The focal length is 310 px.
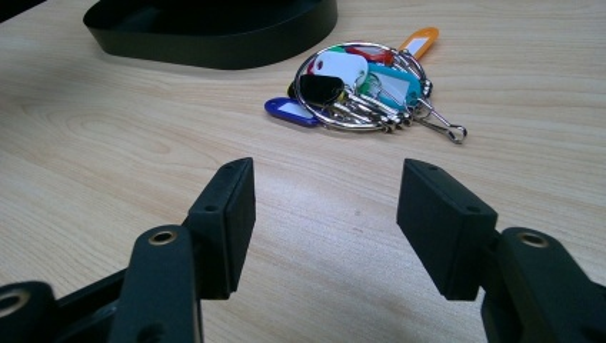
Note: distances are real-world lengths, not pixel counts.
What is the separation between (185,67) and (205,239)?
252 mm

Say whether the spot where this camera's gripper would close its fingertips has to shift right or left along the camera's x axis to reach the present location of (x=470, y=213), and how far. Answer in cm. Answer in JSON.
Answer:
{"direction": "right", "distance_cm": 2.9}

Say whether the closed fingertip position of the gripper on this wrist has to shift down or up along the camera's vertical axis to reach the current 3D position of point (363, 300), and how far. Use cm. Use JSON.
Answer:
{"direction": "down", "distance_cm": 4.5}

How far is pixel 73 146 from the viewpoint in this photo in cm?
23.2

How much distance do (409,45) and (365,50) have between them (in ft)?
0.111

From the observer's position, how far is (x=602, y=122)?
0.161m

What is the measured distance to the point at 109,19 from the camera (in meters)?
0.381

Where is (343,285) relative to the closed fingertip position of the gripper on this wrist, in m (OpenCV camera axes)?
(0.008, 0.041, 0.018)

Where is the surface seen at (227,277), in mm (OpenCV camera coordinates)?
(-18, 26, 74)

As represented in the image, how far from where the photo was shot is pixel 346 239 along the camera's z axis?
143 millimetres

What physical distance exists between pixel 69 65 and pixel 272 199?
31.7 cm

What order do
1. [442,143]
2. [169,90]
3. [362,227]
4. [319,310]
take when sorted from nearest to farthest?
[319,310], [362,227], [442,143], [169,90]

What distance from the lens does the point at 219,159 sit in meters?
0.193

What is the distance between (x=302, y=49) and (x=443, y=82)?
0.117 metres

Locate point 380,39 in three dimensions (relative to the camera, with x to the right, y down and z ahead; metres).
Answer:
(0.064, -0.109, 0.255)

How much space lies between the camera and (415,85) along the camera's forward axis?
0.606 feet

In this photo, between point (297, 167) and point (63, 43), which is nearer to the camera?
point (297, 167)

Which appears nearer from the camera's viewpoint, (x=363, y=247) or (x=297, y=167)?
(x=363, y=247)

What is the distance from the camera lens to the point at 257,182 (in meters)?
0.175

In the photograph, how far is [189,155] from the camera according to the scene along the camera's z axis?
20.1cm

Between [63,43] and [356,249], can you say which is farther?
[63,43]

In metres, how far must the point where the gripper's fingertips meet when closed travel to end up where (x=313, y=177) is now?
0.058

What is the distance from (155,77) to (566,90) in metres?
0.307

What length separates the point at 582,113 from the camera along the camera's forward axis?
167mm

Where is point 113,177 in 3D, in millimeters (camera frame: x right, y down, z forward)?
(-122, 4, 200)

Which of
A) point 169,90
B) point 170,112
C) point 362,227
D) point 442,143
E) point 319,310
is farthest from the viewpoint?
point 169,90

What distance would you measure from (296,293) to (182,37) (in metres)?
0.231
